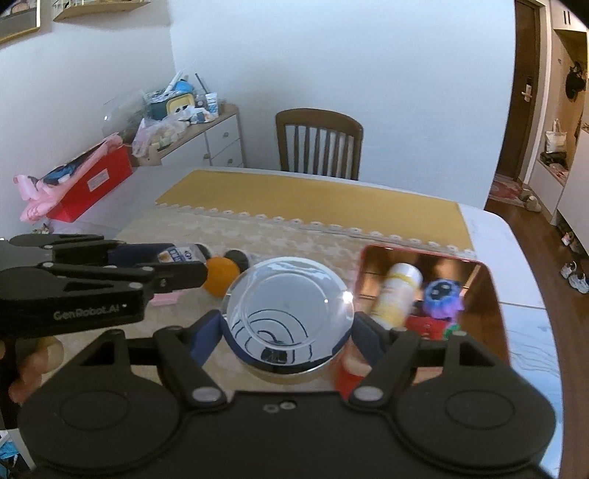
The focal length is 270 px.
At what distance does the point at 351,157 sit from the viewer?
3.566 ft

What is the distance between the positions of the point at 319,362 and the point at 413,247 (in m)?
0.364

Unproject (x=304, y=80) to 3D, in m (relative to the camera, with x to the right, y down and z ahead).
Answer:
(0.075, -0.751, 1.033)

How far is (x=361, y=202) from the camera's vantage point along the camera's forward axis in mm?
525

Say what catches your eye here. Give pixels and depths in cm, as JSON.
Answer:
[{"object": "round jar", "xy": [289, 313], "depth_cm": 12.6}, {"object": "bench", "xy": [294, 235], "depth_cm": 45.7}]

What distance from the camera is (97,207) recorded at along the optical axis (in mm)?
619

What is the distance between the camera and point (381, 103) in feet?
3.287

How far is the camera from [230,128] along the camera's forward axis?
117.7cm

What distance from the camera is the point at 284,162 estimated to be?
1.301 meters

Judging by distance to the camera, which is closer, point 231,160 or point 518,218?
point 231,160

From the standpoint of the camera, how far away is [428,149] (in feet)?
3.469

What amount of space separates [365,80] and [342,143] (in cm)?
30.3

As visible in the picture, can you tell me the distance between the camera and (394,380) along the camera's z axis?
6.1 cm

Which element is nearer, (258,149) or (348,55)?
(348,55)

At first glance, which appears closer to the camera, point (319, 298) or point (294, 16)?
point (319, 298)

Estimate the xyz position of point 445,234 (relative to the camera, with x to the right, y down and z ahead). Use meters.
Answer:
(0.284, -0.031, 0.437)

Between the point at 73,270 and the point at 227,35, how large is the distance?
4.366 ft

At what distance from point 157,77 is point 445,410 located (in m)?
1.462
